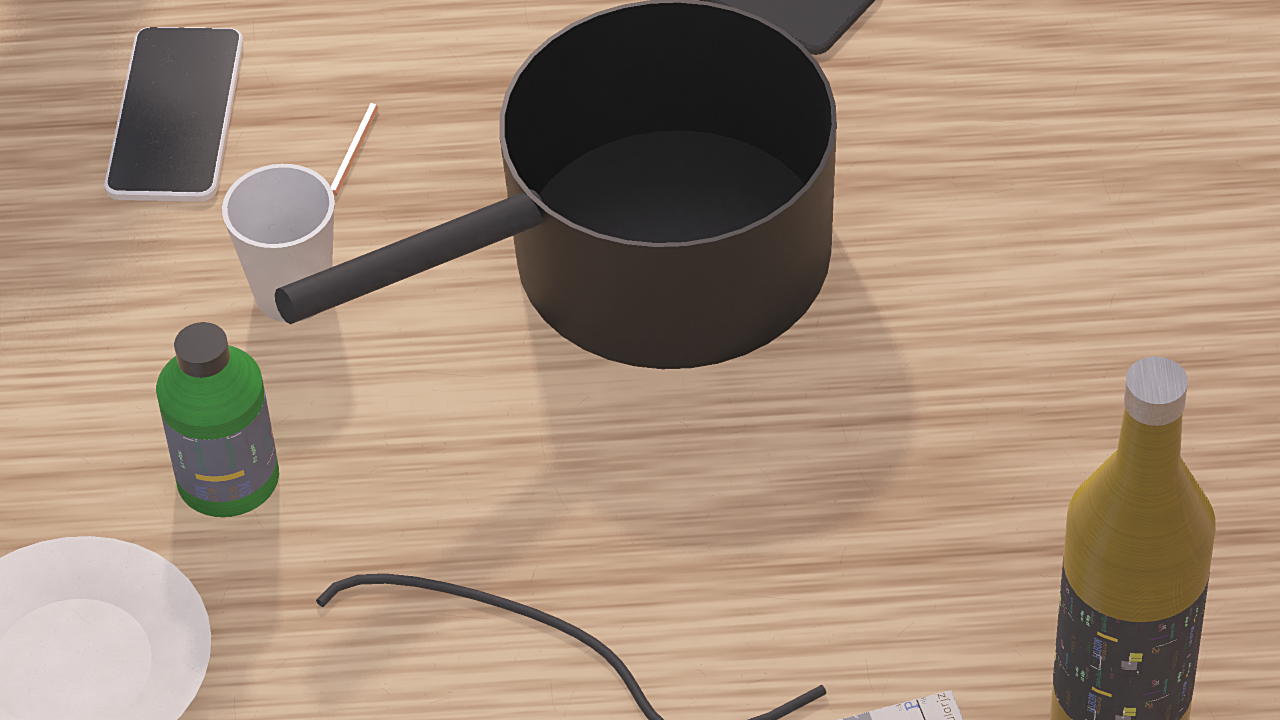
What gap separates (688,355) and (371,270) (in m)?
0.22

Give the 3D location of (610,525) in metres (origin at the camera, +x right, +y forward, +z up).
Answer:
(-0.017, 2.137, -0.096)

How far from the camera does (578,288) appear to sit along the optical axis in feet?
7.13

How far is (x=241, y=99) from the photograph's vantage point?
7.755ft

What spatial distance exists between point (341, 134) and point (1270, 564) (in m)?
0.65

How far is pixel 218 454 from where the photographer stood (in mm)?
2106

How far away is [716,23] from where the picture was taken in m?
2.25

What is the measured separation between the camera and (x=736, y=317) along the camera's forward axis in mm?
2182

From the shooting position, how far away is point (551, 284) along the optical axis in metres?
2.19

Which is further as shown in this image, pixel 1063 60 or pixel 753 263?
pixel 1063 60

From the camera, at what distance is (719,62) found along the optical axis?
2.27 m

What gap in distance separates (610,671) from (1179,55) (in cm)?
59.0

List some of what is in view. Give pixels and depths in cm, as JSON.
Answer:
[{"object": "bottle", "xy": [217, 424], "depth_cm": 208.6}]

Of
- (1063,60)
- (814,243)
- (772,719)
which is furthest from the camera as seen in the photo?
(1063,60)

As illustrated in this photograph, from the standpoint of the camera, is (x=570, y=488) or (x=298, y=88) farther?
(x=298, y=88)

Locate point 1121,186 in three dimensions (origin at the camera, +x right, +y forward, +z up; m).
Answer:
(0.299, 2.288, 0.108)

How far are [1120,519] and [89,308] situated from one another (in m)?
0.71

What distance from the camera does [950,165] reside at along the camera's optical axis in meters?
2.30
